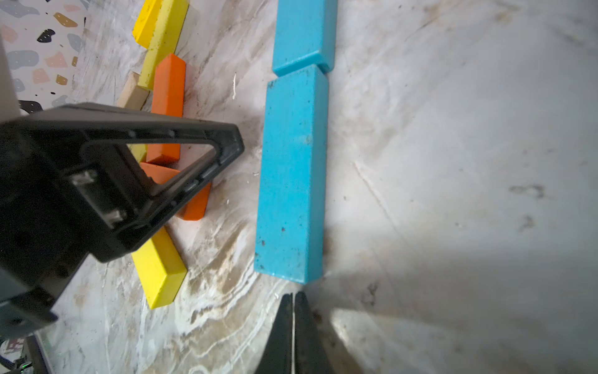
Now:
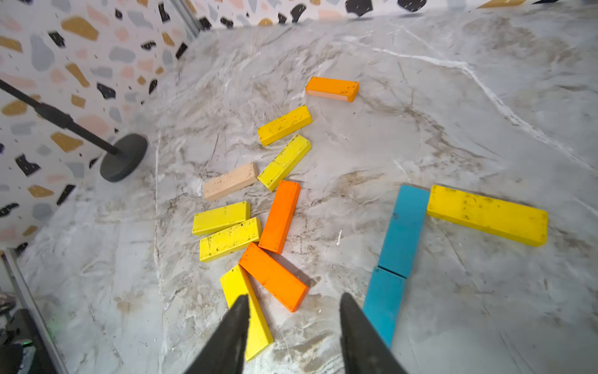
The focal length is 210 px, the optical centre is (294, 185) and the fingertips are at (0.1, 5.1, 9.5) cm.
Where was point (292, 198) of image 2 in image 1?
[168, 75]
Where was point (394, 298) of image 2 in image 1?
[303, 105]
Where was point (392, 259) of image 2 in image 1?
[291, 43]
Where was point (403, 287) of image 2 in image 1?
[322, 84]
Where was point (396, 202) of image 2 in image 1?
out of view
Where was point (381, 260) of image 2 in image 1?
[275, 61]
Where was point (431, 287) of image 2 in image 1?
[376, 51]
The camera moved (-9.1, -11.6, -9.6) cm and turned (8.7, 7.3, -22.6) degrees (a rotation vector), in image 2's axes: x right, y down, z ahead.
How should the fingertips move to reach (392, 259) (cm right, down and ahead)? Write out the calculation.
In image 1: (291, 43)
Lens distortion: small
With the camera's turn undone = (291, 43) rotated by (-8.7, -7.3, 22.6) degrees = (310, 89)
Shift in y = 89 - 259 = -170 px
Pixels from centre = 89 - 185 = -96 px
Depth = (focal length × move down - pixels from centre × move ahead) / shift = (210 × (-11.6) - (-96) × (-9.6)) / (-170) = (-2436 - 921.6) / (-170) = -3357.6 / (-170) = 19.8 cm
Right of the camera ≈ 9.3 cm
Down from the camera ≈ 6.5 cm
From the fingertips = (right, down, depth) - fingertips = (9.3, 6.5, 19.8) - (0.1, 5.1, 9.5) = (9.2, 1.4, 10.3) cm
Between the fingers? no
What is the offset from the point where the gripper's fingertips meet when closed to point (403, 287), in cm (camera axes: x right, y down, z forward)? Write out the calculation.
In image 1: (322, 84)
Lens distortion: small
With the camera's turn undone = (322, 84) rotated by (-8.7, -7.3, 22.6) degrees = (323, 133)
Shift in y = 133 - 287 = -154 px
Pixels from centre = 133 - 185 = -52 px
Depth = (focal length × move down - pixels from centre × move ahead) / shift = (210 × (-11.6) - (-52) × (-9.6)) / (-154) = (-2436 - 499.2) / (-154) = -2935.2 / (-154) = 19.1 cm
Right of the camera ≈ 10.0 cm
Down from the camera ≈ 8.7 cm
From the fingertips = (right, down, depth) - fingertips = (10.0, 8.7, 19.1) - (0.1, 5.1, 9.5) = (9.9, 3.6, 9.6) cm
Between the fingers? no
